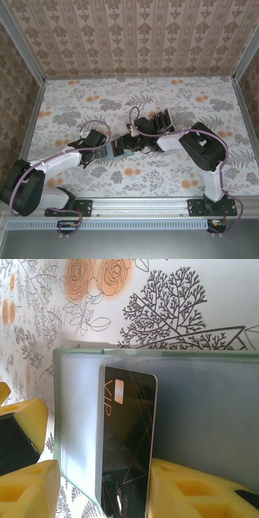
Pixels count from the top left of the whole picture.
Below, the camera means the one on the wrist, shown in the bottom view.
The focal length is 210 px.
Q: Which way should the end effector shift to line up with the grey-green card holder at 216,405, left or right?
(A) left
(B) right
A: B
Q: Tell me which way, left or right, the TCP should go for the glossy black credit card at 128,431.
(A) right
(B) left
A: A
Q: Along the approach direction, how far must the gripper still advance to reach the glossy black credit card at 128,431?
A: 0.9 centimetres
